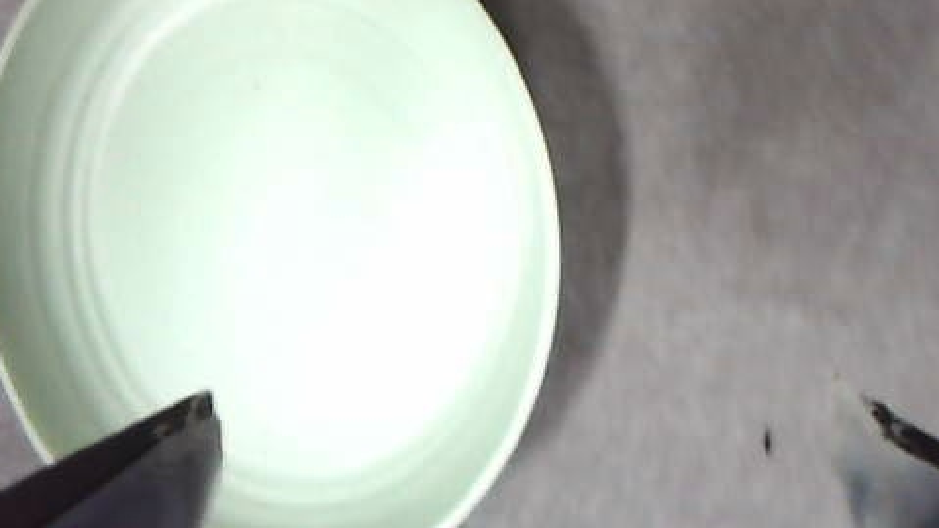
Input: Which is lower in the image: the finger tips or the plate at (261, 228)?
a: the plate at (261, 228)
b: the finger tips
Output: b
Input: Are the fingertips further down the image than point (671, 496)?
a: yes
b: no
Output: b
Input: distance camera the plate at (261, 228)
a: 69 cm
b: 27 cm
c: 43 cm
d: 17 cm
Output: b
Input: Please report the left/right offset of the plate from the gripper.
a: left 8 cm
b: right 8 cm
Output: a
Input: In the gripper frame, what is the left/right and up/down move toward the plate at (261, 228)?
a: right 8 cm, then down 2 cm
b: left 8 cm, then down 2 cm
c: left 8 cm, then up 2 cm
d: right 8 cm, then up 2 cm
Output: b
